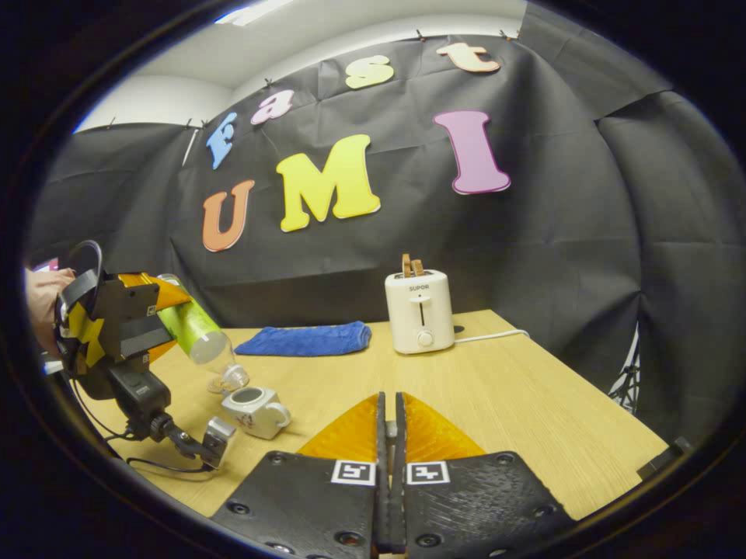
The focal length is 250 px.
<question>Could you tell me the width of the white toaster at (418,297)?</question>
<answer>Around 0.120 m, I'd say.</answer>
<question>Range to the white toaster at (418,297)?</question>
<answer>Looks like 0.454 m.</answer>
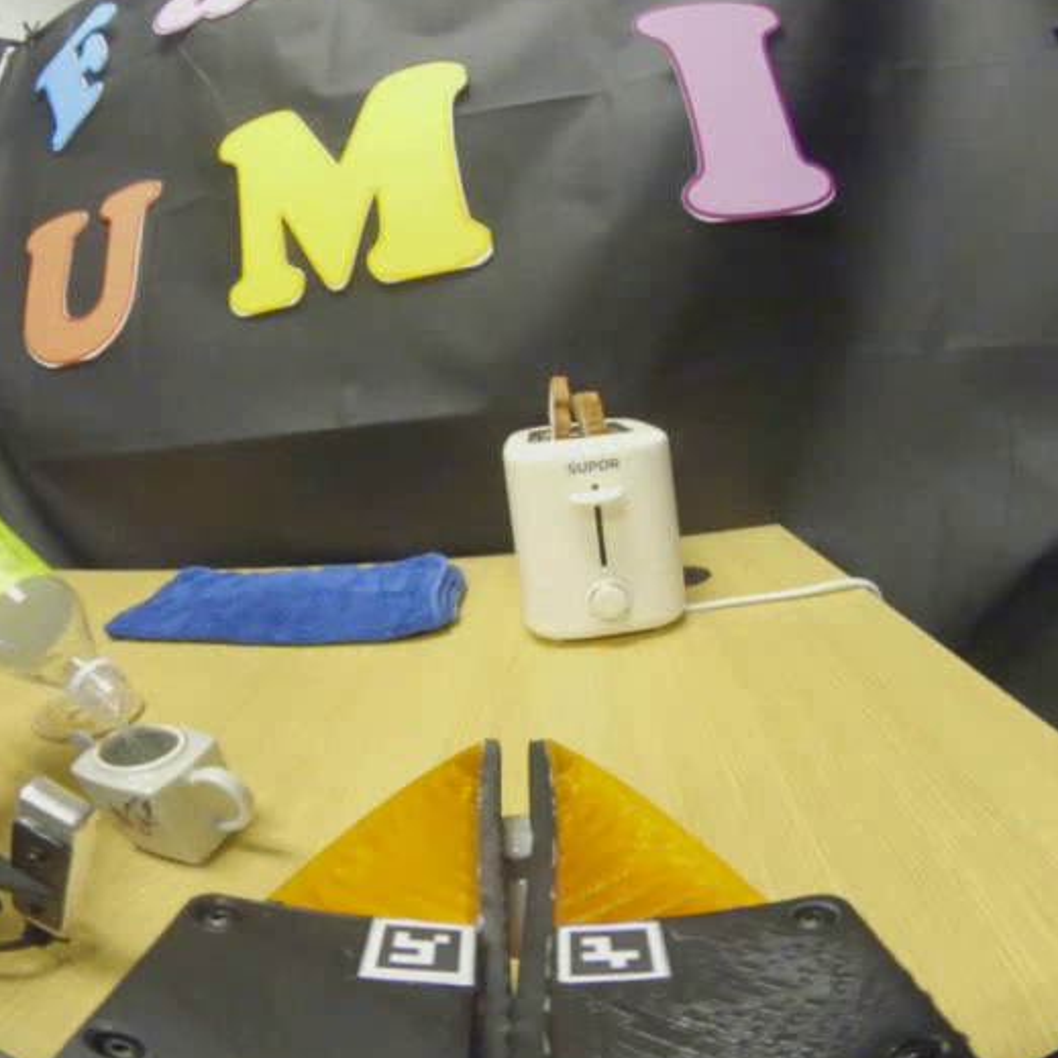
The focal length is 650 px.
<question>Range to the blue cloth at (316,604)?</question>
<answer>Looks like 0.570 m.</answer>
